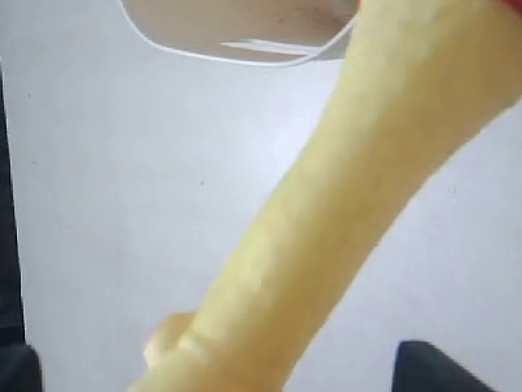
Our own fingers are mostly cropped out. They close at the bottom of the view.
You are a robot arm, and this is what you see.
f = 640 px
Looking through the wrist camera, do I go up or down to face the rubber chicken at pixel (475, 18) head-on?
up

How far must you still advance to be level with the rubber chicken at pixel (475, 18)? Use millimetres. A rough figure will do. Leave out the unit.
38

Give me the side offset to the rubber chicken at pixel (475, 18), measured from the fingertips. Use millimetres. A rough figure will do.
right: 54

